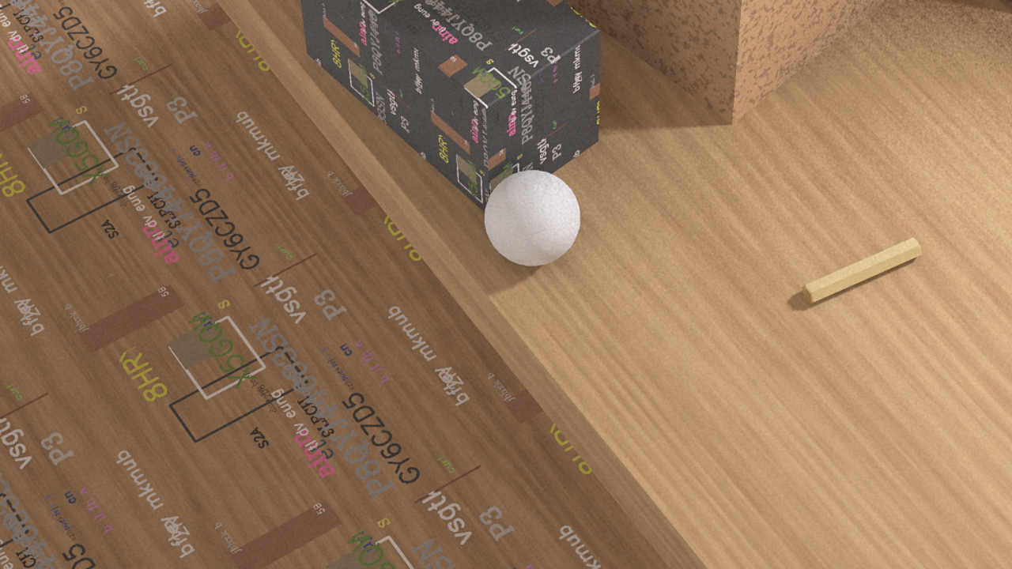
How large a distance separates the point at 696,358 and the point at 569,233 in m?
0.073

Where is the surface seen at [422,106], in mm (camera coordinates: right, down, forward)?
(-35, -75, 1108)

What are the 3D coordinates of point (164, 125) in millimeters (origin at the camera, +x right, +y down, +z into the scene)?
(-279, -130, 2152)

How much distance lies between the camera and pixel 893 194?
112.3 cm

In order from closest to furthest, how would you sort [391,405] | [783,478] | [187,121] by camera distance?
[783,478], [391,405], [187,121]

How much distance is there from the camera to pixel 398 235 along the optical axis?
2.080 meters

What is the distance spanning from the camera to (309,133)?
2144mm

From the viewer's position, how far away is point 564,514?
75.80 inches

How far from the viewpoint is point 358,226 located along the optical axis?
82.15 inches

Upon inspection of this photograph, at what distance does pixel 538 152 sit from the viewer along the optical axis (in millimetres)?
1112

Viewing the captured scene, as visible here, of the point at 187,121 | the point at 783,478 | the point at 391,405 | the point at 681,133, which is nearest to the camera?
the point at 783,478

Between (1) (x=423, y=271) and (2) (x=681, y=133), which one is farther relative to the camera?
(1) (x=423, y=271)

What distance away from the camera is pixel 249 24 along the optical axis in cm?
120.4

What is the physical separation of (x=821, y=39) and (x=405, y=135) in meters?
0.190

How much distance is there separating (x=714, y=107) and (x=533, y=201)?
0.387 ft

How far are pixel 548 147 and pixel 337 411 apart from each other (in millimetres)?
893

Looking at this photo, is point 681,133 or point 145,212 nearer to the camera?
point 681,133

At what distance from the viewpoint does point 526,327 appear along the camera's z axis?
42.72 inches

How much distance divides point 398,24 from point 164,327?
979 millimetres

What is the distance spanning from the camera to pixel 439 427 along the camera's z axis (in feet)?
6.470

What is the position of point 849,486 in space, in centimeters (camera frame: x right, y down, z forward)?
(13.5, 8.0, 103.7)

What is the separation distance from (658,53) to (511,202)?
124mm
